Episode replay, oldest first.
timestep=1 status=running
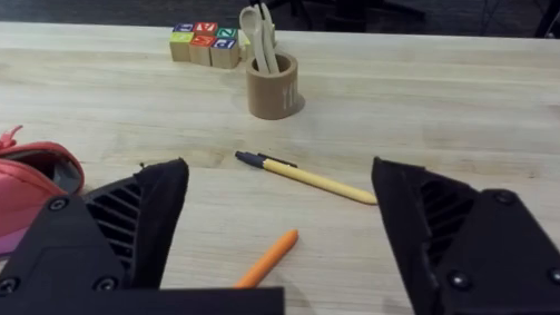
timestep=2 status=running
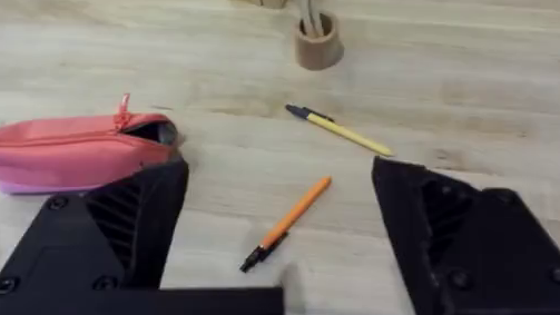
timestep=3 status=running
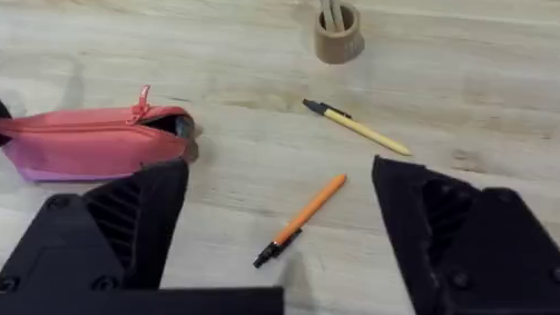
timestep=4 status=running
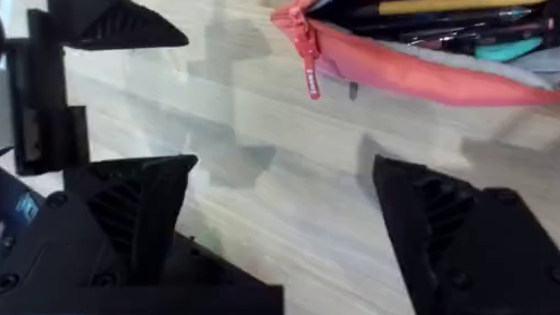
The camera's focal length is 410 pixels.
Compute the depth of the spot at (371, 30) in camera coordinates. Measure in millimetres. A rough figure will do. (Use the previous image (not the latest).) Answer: The estimated depth of the spot at (371, 30) from the camera is 561 millimeters.
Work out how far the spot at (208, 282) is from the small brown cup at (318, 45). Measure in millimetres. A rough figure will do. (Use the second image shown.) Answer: The distance separating the spot at (208, 282) and the small brown cup at (318, 45) is roughly 309 millimeters.
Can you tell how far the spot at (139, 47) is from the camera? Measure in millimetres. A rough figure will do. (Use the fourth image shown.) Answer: The spot at (139, 47) has a depth from the camera of 324 millimeters.
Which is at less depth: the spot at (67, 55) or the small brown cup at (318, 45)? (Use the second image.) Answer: The spot at (67, 55) and the small brown cup at (318, 45) differ in depth, and the closer of them is the small brown cup at (318, 45).
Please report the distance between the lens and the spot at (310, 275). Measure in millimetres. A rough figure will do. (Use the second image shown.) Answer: The scene depth at the spot at (310, 275) is 442 millimeters.
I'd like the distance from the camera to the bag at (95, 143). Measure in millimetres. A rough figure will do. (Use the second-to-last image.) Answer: The z-distance from the camera to the bag at (95, 143) is 442 millimeters.
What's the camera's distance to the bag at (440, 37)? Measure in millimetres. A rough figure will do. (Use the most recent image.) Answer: The bag at (440, 37) has a depth from the camera of 301 millimeters.
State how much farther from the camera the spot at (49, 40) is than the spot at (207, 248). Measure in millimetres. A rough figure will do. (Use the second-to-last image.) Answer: Subtracting the depth of the spot at (207, 248) from that of the spot at (49, 40) gives 140 millimeters.
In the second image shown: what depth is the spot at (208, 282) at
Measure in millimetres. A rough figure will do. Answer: Along the camera's viewing axis, the spot at (208, 282) is 445 millimeters out.
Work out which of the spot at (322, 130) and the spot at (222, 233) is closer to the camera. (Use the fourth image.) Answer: When the spot at (322, 130) and the spot at (222, 233) are compared by distance to the camera, the closer is the spot at (322, 130).
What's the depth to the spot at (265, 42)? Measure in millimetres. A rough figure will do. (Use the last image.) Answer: From the lens, the spot at (265, 42) is about 426 millimeters away.
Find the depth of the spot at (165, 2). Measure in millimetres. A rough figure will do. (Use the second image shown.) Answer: The spot at (165, 2) lies at roughly 626 millimeters from the camera.
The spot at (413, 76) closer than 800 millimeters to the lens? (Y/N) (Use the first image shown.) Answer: Y
